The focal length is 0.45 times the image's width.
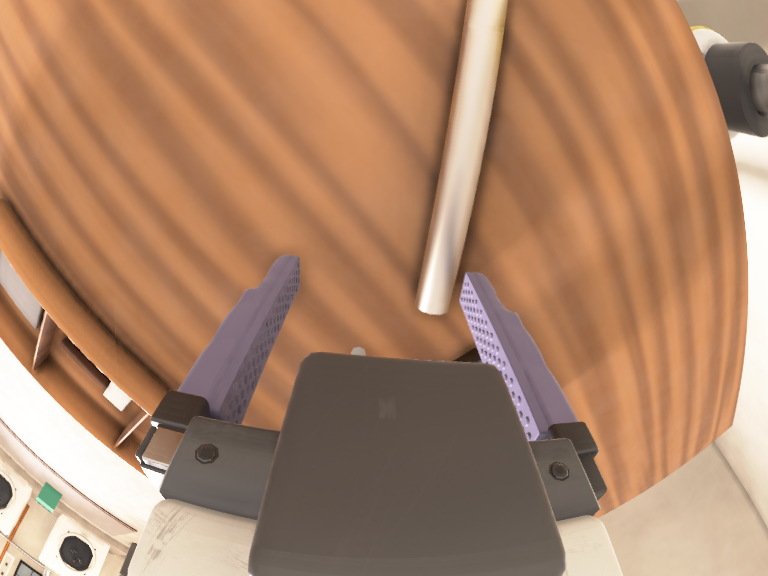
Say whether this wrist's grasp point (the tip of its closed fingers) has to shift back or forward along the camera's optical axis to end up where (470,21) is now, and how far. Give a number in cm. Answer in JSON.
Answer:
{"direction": "back", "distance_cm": 4.7}

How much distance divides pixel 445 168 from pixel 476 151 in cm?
1.7

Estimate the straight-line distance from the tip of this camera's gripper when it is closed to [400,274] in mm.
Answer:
31

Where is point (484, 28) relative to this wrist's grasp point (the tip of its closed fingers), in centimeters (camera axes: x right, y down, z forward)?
(4.6, -11.2, -4.9)

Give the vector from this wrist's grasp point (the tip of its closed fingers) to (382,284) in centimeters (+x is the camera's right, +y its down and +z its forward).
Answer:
(0.0, 0.2, 3.2)

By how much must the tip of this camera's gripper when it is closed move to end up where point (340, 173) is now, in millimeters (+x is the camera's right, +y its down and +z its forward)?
(-22, -55, 3)

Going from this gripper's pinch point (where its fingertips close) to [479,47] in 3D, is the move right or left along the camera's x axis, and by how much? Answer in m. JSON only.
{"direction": "right", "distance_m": 0.044}

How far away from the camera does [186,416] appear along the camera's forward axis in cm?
6.7

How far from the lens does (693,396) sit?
265 mm

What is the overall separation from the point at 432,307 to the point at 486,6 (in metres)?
0.156

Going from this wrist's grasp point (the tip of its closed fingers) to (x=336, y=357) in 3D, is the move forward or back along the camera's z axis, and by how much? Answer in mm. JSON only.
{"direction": "back", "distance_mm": 120}

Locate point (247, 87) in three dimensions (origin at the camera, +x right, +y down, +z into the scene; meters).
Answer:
(-0.071, -0.104, 0.148)

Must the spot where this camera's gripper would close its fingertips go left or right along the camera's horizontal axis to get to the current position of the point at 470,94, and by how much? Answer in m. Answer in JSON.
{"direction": "right", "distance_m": 0.040}

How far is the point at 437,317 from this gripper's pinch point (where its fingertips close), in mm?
59

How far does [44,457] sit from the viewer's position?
185.5 centimetres

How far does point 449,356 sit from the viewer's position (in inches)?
8.88

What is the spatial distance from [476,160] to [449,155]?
13 millimetres

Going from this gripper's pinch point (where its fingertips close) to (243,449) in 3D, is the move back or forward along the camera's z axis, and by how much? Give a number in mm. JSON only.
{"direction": "back", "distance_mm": 114}

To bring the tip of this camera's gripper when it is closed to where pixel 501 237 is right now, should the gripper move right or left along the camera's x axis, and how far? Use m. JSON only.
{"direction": "right", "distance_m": 0.068}

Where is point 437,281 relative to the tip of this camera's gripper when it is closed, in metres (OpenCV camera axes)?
(0.029, 0.001, 0.009)
